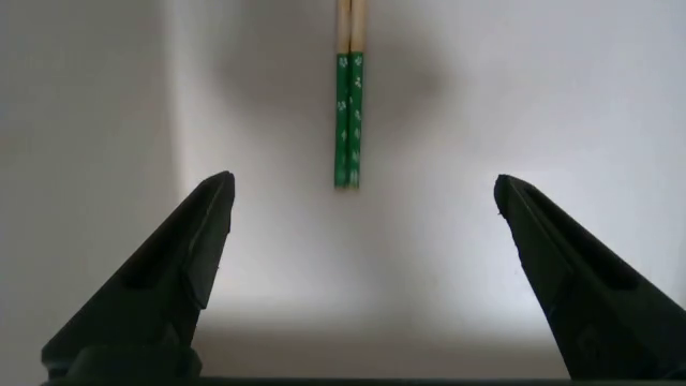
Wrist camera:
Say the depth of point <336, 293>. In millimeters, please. Estimated at 213 mm.
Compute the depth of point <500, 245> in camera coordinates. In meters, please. 0.204 m, roughly.
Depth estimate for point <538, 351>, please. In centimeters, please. About 21.2 cm from the camera.
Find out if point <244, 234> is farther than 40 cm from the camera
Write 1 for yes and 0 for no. 0
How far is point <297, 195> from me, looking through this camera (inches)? That's 8.0 in.
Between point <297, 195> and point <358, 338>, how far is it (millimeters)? ~98 mm
